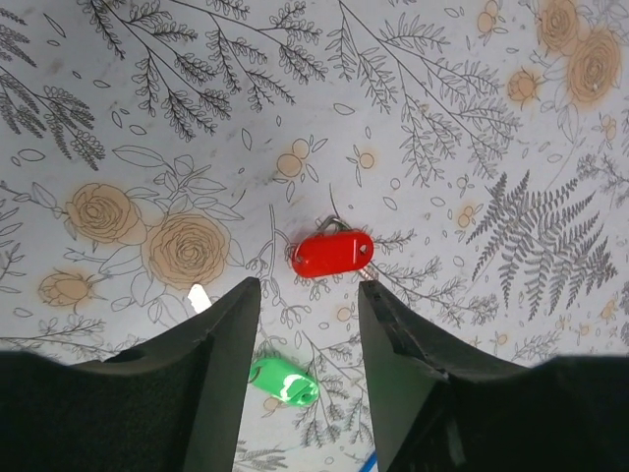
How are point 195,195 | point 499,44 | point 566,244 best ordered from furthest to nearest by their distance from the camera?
1. point 566,244
2. point 499,44
3. point 195,195

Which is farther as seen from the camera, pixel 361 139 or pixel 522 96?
pixel 522 96

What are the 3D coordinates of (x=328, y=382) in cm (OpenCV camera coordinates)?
(0.7, 8.8, 23.7)

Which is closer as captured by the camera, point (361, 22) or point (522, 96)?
point (361, 22)

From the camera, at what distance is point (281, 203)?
0.194m

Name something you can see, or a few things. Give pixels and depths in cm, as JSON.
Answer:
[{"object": "red-tagged key", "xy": [331, 254], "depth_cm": 20.3}, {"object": "green-tagged key", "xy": [283, 382], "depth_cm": 21.8}]

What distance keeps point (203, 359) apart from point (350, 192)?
0.142 metres

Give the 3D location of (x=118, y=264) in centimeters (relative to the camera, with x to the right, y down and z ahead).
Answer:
(-9.2, 1.1, 17.6)

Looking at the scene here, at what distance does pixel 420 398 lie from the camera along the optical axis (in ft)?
0.227

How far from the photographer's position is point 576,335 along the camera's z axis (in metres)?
0.308

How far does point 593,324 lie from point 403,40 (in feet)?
0.914

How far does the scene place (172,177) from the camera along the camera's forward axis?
173 millimetres

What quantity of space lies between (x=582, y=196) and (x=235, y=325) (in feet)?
0.874

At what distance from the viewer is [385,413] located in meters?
0.100

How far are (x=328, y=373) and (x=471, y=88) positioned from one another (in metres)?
0.186

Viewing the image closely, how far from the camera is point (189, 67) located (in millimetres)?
163

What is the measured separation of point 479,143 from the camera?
223 mm

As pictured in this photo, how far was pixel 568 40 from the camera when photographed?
22.3 cm
